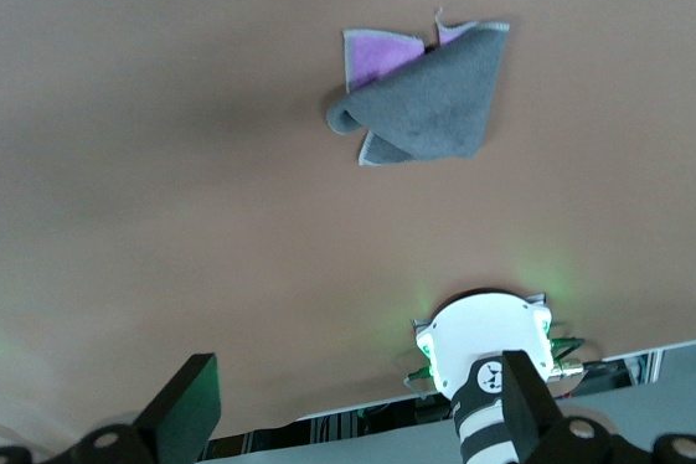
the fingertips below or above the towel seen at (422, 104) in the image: below
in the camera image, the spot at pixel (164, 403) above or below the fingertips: below
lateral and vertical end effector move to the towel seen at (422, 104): 3.9 centimeters right; 9.7 centimeters up
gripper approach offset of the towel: 27.2 centimeters
